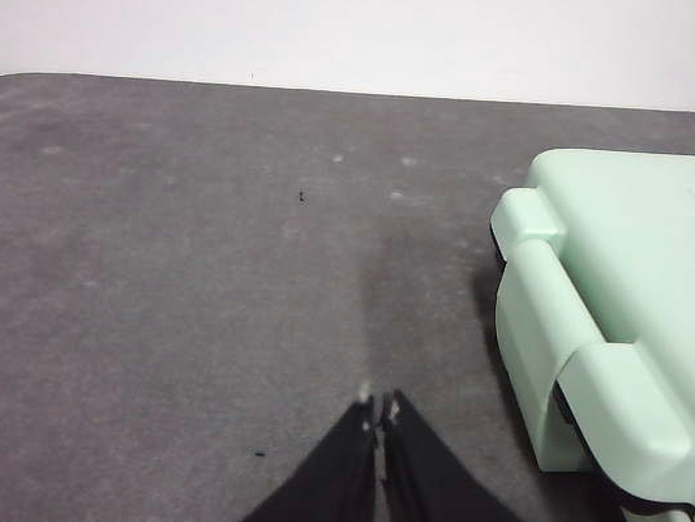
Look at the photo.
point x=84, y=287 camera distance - 35.0 centimetres.
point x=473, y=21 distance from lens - 65.0 centimetres.
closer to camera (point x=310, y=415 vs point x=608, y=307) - Point x=608, y=307.
